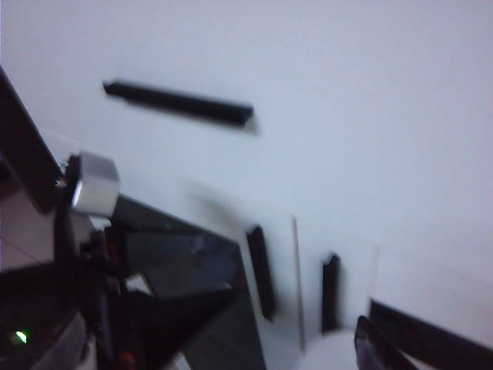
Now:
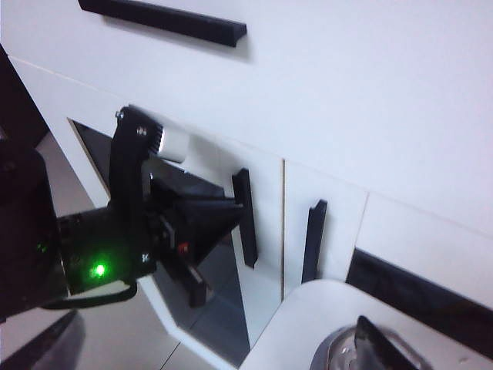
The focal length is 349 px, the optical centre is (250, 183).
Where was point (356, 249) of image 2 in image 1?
[372, 299]
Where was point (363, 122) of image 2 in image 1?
[366, 185]
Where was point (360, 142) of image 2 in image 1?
[364, 202]
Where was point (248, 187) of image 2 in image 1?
[262, 243]
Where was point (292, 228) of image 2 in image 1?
[307, 280]
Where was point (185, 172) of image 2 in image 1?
[201, 229]
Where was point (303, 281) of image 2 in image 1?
[322, 333]
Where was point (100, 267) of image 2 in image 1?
moved
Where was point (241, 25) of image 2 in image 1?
[249, 108]
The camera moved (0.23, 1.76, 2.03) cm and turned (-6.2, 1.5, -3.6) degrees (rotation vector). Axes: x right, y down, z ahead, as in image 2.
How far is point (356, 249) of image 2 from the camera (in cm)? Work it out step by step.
Same point in image 1: (372, 299)
Lens distortion: small
Without the rotation = (372, 299) rotated by (6.2, -1.5, 3.6) degrees = (352, 264)
Disparity in y = 264 - 249 = 15 px
Pixels from centre = 264 - 183 = 81 px
Depth = (focal length · move down - pixels from centre · move ahead) / disparity = (349 · 1.76 - 81 · 2.03) / 15 = (614.24 - 164.43) / 15 = 449.81 / 15 = 30.0 cm
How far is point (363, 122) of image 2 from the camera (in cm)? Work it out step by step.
Same point in image 1: (366, 185)
Lens distortion: small
Without the rotation = (366, 185) rotated by (6.2, -1.5, 3.6) degrees = (357, 154)
Disparity in y = 154 - 122 = 32 px
Pixels from centre = 154 - 183 = -29 px
Depth = (focal length · move down - pixels from centre · move ahead) / disparity = (349 · 1.76 - (-29) · 2.03) / 32 = (614.24 - (-58.87)) / 32 = 673.11 / 32 = 21.0 cm
